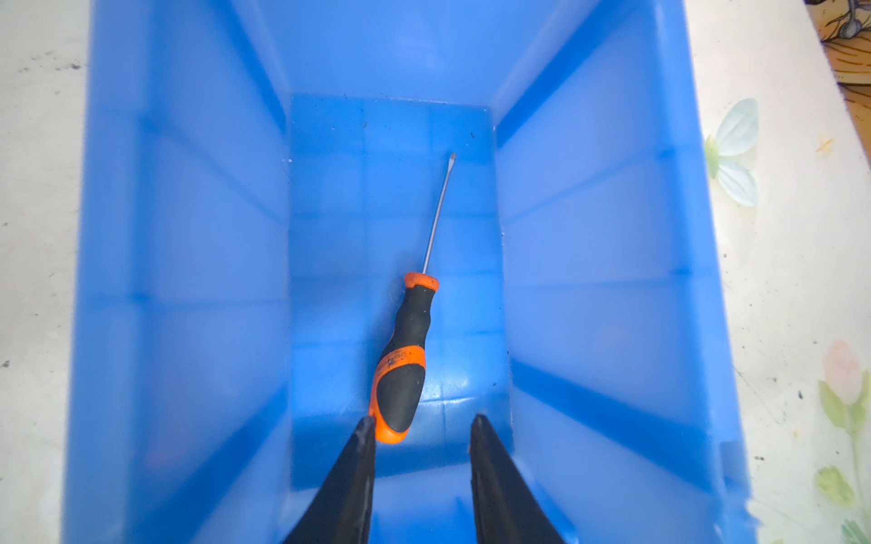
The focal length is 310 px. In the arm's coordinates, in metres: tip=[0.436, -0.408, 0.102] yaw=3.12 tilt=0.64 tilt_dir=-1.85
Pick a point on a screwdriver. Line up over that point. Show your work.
Screwdriver: at (400, 371)
Going straight down, the gripper lands at: (401, 390)
Offset right in the image ~ 0.000 m
Offset up in the image ~ 0.009 m
Image right, in the arm's axes = (cos(yaw), sin(yaw)) = (cos(3.12), sin(3.12)) = (-1.000, 0.022)
Image up, in the arm's axes = (-sin(yaw), cos(yaw)) = (-0.022, -1.000)
Move = offset right * image right + offset up * image up = 0.000 * (-1.000, 0.022) + 0.009 * (-0.022, -1.000) = (0.000, -0.009) m
New position = tip + move = (0.436, -0.408) + (0.000, -0.009) = (0.436, -0.417) m
Distance to move = sqrt(0.000**2 + (-0.009)**2) = 0.009 m
Lined up already (within 0.02 m)? 0.009 < 0.02, so yes
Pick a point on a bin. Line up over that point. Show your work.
Bin: at (558, 342)
Going straight down, the gripper lands at: (401, 390)
Offset right in the image ~ 0.074 m
Offset up in the image ~ 0.023 m
Image right, in the arm's axes = (cos(yaw), sin(yaw)) = (cos(3.12), sin(3.12)) = (-1.000, 0.022)
Image up, in the arm's axes = (-sin(yaw), cos(yaw)) = (-0.022, -1.000)
Move = offset right * image right + offset up * image up = 0.074 * (-1.000, 0.022) + 0.023 * (-0.022, -1.000) = (-0.075, -0.021) m
New position = tip + move = (0.436, -0.408) + (-0.075, -0.021) = (0.361, -0.429) m
Distance to move = sqrt((-0.075)**2 + (-0.021)**2) = 0.078 m
Lined up already (within 0.02 m)? 0.078 >= 0.02, so no
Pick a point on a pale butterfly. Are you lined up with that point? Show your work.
Pale butterfly: at (736, 137)
Going straight down, the gripper lands at: (401, 390)
Offset right in the image ~ 0.272 m
Offset up in the image ~ 0.165 m
Image right, in the arm's axes = (cos(yaw), sin(yaw)) = (cos(3.12), sin(3.12)) = (-1.000, 0.022)
Image up, in the arm's axes = (-sin(yaw), cos(yaw)) = (-0.022, -1.000)
Move = offset right * image right + offset up * image up = 0.272 * (-1.000, 0.022) + 0.165 * (-0.022, -1.000) = (-0.276, -0.159) m
New position = tip + move = (0.436, -0.408) + (-0.276, -0.159) = (0.160, -0.567) m
Distance to move = sqrt((-0.276)**2 + (-0.159)**2) = 0.319 m
Lined up (within 0.02 m)? 0.319 >= 0.02, so no
